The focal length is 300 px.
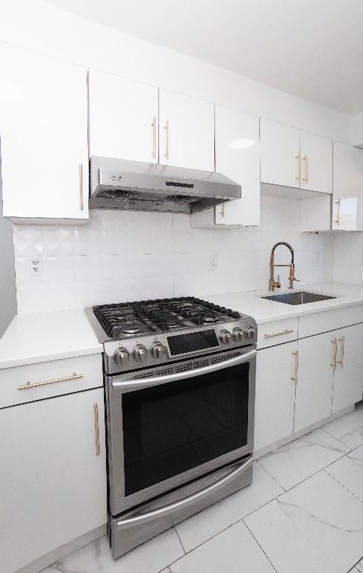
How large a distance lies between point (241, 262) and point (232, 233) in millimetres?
252

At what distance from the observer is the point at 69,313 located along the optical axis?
1.68 metres

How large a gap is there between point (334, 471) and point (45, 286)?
2.01 m

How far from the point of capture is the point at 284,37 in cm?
162

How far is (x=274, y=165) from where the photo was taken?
208 cm

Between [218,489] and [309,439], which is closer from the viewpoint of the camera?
[218,489]

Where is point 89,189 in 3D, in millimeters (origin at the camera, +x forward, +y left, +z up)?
(1479, 462, 488)

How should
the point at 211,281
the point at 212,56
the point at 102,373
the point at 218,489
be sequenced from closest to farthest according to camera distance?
the point at 102,373 < the point at 218,489 < the point at 212,56 < the point at 211,281

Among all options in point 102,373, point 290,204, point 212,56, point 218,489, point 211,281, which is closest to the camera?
point 102,373

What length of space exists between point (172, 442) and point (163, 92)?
1812mm

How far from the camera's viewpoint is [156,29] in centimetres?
152

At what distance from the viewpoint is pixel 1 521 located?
1.09 meters

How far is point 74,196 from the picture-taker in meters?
1.43

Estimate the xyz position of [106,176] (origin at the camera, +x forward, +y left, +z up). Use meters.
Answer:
(1.31, 0.33, 0.49)

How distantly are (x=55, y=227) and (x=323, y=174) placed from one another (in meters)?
2.05

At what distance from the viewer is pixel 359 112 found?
250cm

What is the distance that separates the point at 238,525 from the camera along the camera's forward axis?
55.1 inches

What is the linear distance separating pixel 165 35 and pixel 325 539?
2.60 m

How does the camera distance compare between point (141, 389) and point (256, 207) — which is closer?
point (141, 389)

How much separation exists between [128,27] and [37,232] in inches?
45.5

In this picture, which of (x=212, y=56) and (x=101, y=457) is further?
(x=212, y=56)

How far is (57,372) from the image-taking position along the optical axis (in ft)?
3.70

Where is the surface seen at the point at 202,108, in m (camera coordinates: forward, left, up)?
(1.76, -0.13, 1.06)
